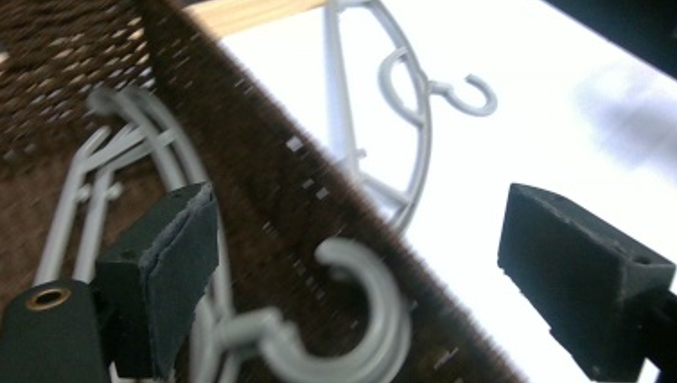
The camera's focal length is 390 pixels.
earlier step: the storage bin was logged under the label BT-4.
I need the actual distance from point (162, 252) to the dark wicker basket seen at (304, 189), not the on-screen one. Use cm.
14.3 cm

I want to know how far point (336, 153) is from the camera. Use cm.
35.2 cm

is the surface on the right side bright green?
no, it's white.

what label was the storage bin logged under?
it was BT-4

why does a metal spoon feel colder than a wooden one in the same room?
metal conducts heat away from your hand faster than wood does.

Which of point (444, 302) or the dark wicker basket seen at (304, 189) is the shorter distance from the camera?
point (444, 302)

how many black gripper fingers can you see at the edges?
there are two black gripper fingers.

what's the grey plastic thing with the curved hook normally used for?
hanging up clothes

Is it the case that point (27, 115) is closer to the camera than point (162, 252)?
no

